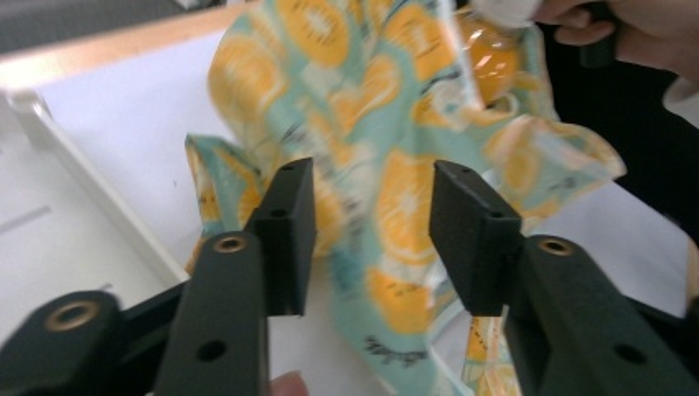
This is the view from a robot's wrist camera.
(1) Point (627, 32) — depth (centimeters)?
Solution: 26.3cm
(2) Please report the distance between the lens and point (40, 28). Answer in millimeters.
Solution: 1155mm
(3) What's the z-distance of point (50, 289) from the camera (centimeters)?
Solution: 18.6cm
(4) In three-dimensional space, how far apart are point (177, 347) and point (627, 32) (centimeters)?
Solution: 34.4cm
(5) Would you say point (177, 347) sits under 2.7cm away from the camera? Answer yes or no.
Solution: No
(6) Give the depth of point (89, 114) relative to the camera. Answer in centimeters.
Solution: 26.0cm
